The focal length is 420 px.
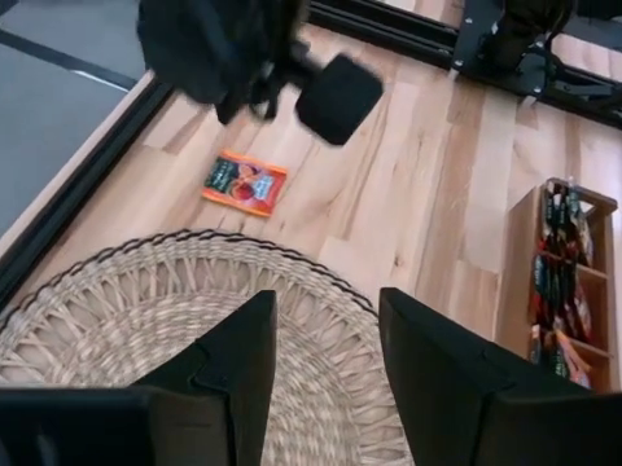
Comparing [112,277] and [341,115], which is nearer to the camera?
[341,115]

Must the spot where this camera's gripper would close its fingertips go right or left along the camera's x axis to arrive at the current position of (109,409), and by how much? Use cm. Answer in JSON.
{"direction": "left", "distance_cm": 2.2}

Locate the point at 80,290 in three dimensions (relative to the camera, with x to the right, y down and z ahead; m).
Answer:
(-0.195, 0.049, 0.345)

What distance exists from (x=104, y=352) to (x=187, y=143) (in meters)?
0.23

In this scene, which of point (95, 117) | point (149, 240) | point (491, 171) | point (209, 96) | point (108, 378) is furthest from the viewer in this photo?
point (95, 117)

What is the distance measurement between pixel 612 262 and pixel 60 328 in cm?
49.2

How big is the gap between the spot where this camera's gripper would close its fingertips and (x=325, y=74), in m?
0.19

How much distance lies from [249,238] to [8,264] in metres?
0.20

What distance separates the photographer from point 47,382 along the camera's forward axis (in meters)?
0.30

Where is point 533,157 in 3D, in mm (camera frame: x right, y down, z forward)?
(275, -94, 531)

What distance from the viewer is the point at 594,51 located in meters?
0.68

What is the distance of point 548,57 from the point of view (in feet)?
1.89

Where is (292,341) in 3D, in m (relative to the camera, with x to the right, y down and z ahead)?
(-0.016, 0.092, 0.356)

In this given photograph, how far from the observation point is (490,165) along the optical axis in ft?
1.68

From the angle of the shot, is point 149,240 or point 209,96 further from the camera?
point 149,240

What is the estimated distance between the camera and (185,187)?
42.4cm

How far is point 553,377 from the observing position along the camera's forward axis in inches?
2.52

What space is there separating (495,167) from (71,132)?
1.47 metres

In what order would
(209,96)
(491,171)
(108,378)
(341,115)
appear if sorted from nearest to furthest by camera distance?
(209,96) → (341,115) → (108,378) → (491,171)

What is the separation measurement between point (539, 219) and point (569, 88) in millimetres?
287

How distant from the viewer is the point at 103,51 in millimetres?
1703

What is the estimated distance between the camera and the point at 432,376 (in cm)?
7.6

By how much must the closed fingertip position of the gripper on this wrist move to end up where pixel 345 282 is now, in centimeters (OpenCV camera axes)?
(2.6, 2.6, 28.3)

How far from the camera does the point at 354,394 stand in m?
0.34

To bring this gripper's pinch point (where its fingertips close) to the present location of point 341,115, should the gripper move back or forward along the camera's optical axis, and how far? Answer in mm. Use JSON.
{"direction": "forward", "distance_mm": 148}

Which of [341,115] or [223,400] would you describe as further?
[341,115]

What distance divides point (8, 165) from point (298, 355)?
146.3 centimetres
